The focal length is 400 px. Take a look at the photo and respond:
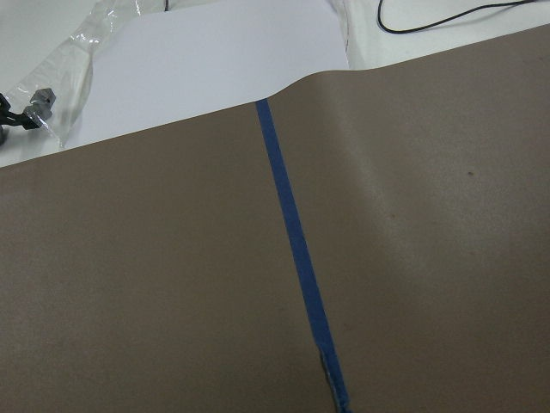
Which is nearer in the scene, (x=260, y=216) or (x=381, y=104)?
(x=260, y=216)

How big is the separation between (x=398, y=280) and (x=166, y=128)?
0.218 metres

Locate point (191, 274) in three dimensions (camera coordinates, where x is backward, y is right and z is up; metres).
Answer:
(-0.259, -0.054, -0.042)

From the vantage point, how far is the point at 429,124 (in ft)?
0.948

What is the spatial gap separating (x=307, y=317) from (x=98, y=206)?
17.8 centimetres

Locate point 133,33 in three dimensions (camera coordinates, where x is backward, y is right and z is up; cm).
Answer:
(-57.0, -20.2, 25.0)

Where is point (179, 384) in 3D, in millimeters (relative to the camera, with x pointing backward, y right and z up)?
(-225, -54, -99)

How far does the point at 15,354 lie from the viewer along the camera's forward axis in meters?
0.250

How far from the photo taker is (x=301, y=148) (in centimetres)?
29.6

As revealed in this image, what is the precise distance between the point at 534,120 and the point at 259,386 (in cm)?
25.3

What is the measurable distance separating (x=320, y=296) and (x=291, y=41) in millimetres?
373

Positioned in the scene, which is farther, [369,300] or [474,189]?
[474,189]

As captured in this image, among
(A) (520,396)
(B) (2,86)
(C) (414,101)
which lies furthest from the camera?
(B) (2,86)

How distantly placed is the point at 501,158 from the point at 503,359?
0.130 metres

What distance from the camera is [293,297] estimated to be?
240 mm

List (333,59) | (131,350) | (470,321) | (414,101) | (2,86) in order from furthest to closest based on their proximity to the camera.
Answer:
1. (2,86)
2. (333,59)
3. (414,101)
4. (131,350)
5. (470,321)

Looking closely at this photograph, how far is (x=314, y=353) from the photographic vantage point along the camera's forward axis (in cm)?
22.2

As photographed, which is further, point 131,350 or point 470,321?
point 131,350

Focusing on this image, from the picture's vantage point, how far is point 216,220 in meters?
0.277

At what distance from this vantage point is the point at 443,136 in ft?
0.925

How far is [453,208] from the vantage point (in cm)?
25.2

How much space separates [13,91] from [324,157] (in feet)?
1.302

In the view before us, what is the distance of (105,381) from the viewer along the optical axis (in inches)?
9.16
